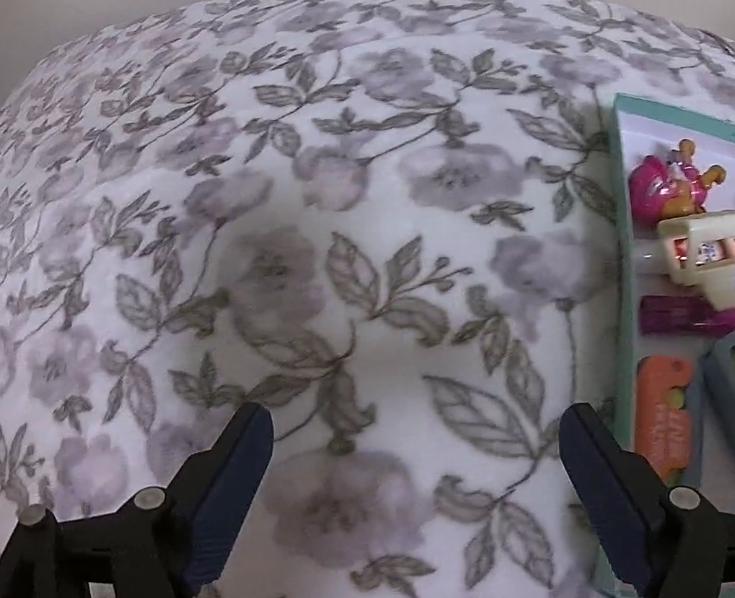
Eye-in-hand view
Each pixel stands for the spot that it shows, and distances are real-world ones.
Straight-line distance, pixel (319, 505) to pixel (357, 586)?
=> 4.1 cm
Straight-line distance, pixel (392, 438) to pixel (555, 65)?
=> 30.6 cm
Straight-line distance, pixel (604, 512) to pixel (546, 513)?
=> 10.4 cm
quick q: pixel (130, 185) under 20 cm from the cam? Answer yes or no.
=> no
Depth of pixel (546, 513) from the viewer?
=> 16.6 cm
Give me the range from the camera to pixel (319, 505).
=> 18.5 cm
